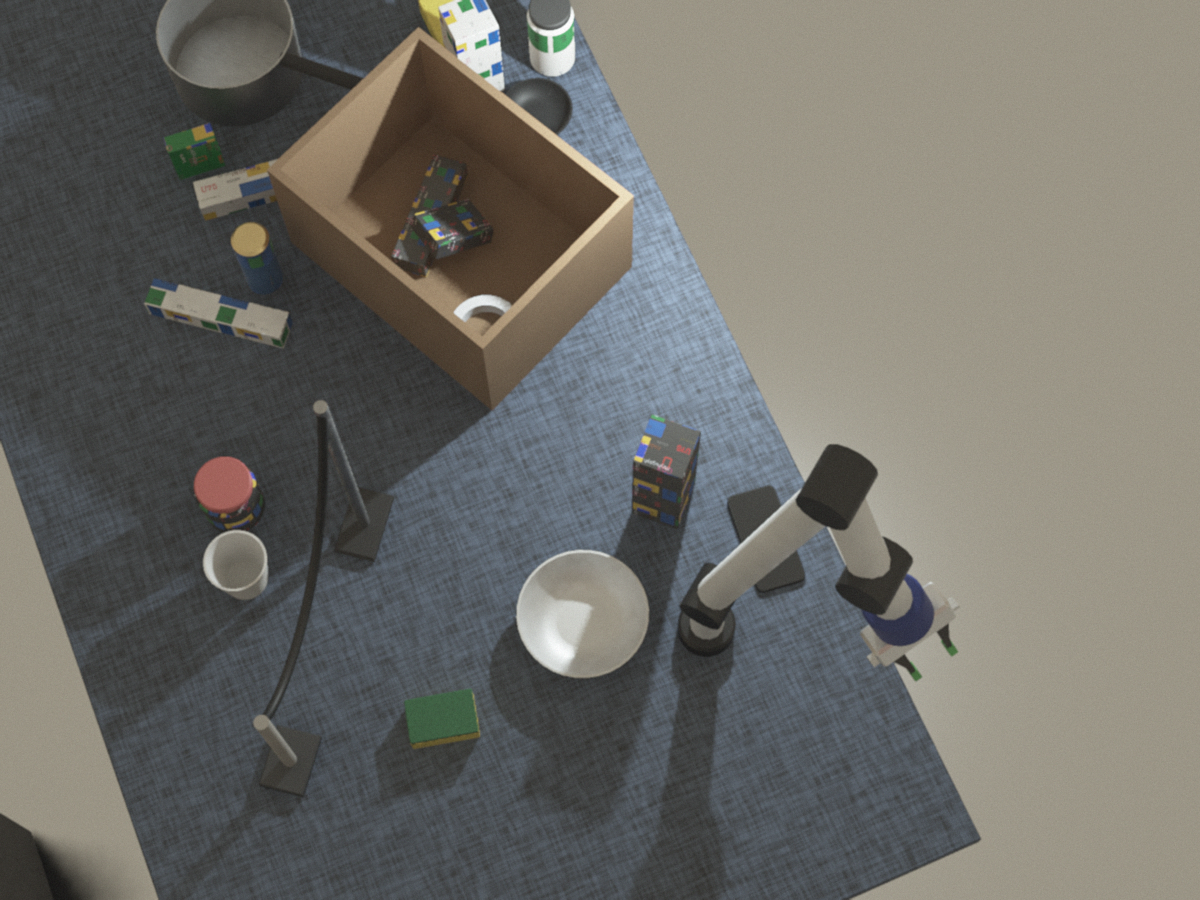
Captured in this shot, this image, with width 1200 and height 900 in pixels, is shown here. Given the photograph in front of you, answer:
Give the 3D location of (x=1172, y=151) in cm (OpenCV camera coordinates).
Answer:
(115.7, -60.3, 398.0)

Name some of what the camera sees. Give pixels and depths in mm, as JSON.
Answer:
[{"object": "can", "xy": [257, 258], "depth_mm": 2741}, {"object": "box", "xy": [218, 313], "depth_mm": 2801}]

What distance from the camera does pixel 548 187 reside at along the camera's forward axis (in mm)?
2825

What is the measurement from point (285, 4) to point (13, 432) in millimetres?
738

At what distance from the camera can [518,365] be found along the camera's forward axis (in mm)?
2746

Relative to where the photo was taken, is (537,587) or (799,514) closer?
(799,514)

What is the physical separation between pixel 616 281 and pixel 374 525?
50.2 centimetres

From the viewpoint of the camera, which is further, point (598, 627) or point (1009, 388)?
point (1009, 388)

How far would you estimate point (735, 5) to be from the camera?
4.106m

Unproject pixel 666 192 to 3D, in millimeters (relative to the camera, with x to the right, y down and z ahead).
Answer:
(134, -517, 3954)

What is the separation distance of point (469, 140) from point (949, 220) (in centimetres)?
135.2

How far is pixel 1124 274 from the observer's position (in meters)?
3.884

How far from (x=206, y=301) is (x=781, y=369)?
1.363 metres

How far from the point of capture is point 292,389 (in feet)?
9.188

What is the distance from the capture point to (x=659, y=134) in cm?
400.0

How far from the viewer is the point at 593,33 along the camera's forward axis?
13.400ft

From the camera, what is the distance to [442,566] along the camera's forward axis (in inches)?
106.58

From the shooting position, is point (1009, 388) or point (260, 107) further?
point (1009, 388)
